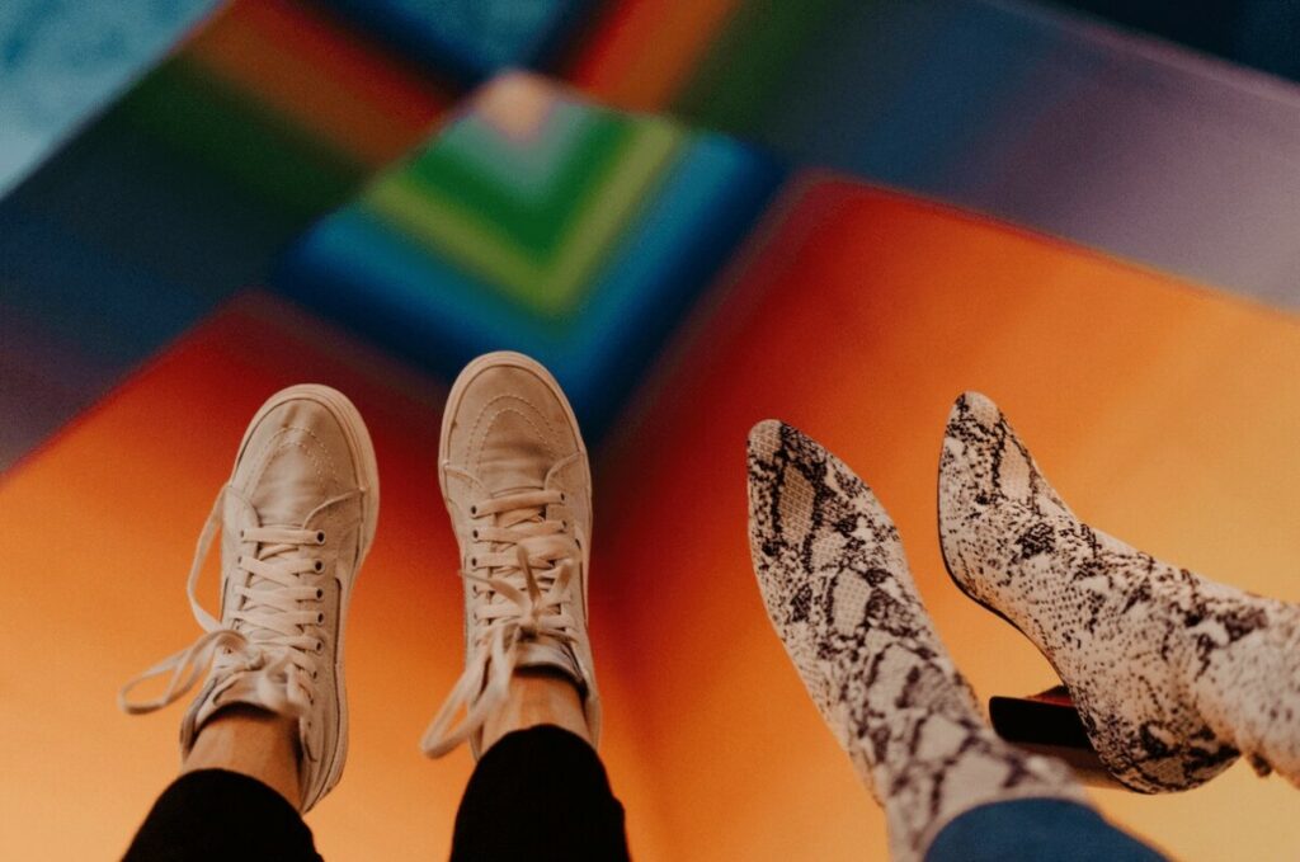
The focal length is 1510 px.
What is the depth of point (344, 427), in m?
1.013
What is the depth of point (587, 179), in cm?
121.6
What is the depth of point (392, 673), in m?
1.058
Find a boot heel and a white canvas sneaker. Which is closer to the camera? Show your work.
Boot heel: pixel (1050, 731), depth ~ 83.9 cm
White canvas sneaker: pixel (282, 580), depth ~ 93.1 cm
Comparison: 83.9 < 93.1
Answer: boot heel
